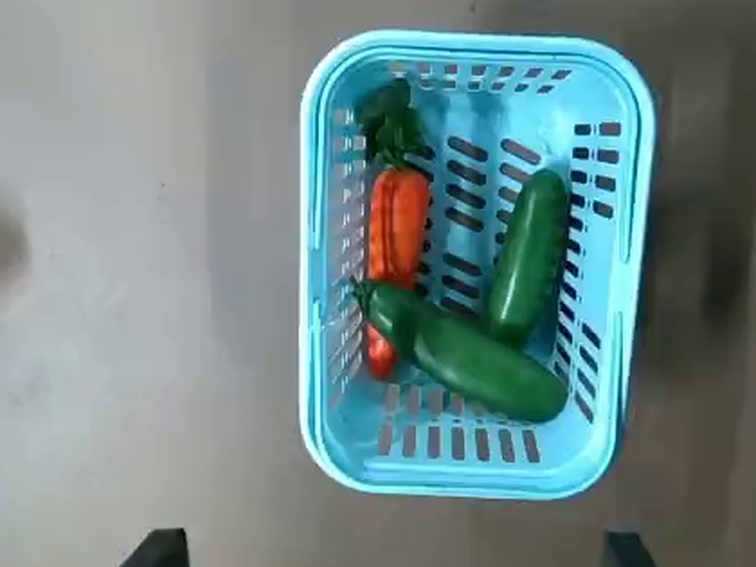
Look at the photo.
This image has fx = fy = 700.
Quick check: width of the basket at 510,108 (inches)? I'd put it at 7.8 inches.
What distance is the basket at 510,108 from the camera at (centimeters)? Roughly 53.3 centimeters.
